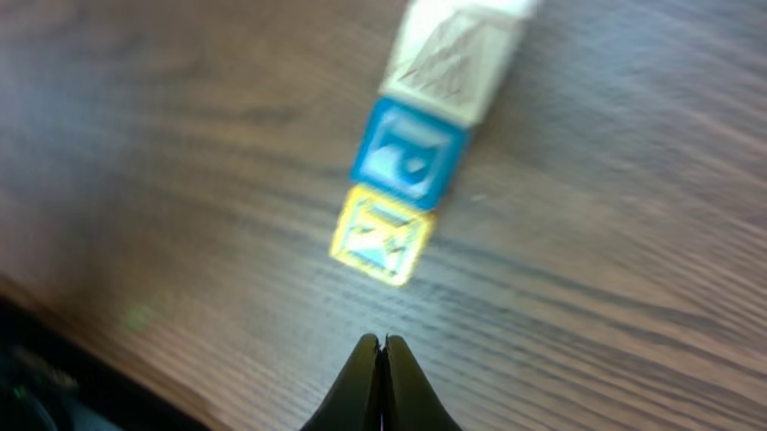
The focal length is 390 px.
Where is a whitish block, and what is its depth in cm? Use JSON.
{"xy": [459, 36], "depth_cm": 10.9}
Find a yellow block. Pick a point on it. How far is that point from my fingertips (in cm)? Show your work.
Where the fingertips would meet: at (379, 356), depth: about 9.5 cm
Yellow block: at (385, 228), depth: about 13.4 cm
Ahead = object depth - fingertip depth = 13.4 - 9.5 = 3.9 cm
Right of the fingertips: about 0.2 cm
Down from the fingertips: about -3.0 cm
Straight-line distance = sqrt(ahead^2 + right^2 + down^2) = sqrt(3.9^2 + 0.2^2 + (-3.0)^2) = 4.9 cm
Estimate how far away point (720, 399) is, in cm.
14.7
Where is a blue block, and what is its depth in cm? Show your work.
Location: (414, 144)
Edges: (364, 137), (452, 172)
Apparent size = sqrt((452 - 364)^2 + (172 - 137)^2) = 95 px
Physical size: about 3.0 cm
Depth = focal length * physical size / apparent size = 390 * 3.0 / 95 = 12.3 cm
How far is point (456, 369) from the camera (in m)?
0.177
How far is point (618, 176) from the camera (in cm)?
13.5
